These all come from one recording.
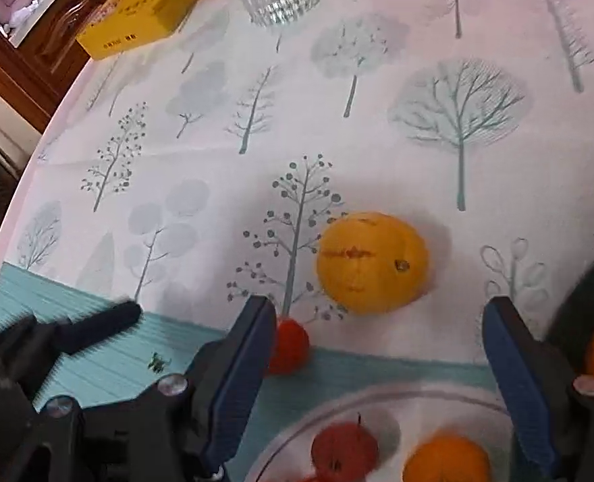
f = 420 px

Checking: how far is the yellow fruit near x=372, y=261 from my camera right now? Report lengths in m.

0.182 m

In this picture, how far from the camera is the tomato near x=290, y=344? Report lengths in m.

0.211 m

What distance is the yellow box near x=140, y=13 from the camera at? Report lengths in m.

0.434 m

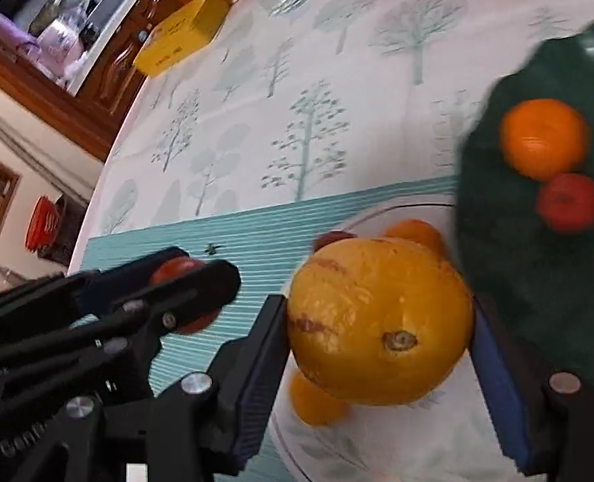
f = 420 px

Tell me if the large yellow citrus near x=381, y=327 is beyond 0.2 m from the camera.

no

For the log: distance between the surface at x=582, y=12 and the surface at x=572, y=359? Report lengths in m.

0.255 m

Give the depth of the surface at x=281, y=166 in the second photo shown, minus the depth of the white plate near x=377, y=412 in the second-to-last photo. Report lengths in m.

0.149 m

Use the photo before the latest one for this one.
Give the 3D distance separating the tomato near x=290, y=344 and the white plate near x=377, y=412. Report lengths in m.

0.058 m

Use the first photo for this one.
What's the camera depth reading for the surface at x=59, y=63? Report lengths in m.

1.152 m

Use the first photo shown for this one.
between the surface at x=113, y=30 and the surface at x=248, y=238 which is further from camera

the surface at x=113, y=30

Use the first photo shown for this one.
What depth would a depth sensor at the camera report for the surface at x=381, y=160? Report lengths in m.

0.259 m

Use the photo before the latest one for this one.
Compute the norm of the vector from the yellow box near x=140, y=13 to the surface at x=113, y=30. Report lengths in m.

0.067 m

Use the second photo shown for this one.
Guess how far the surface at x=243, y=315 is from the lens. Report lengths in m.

0.310 m

